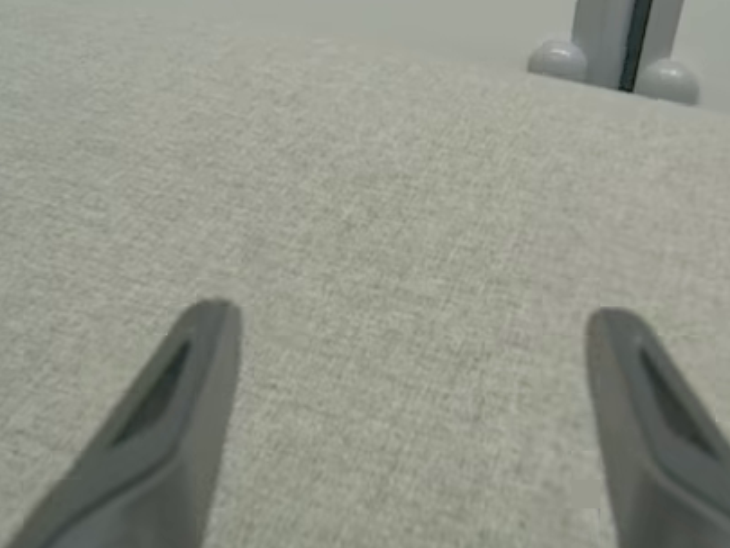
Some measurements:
If I'm looking through this camera, how far away is the spot at (415, 255)?
=> 0.198m
If I'm looking through this camera, how far away is the spot at (101, 200)?
=> 0.215m
If I'm looking through this camera, how far away is the spot at (489, 247)?
=> 0.200m
If I'm looking through this camera, how far away is the spot at (664, 253)?
=> 0.199m
If I'm looking through this camera, how far away is the spot at (429, 112)?
=> 0.260m
If I'm looking through this camera, how far away is the spot at (390, 419)?
=> 0.159m
From where this photo was taken, how far away is the spot at (588, 172)?
=> 0.230m
Straight-line distance, the spot at (415, 255) to the spot at (101, 200)?
=> 0.077m
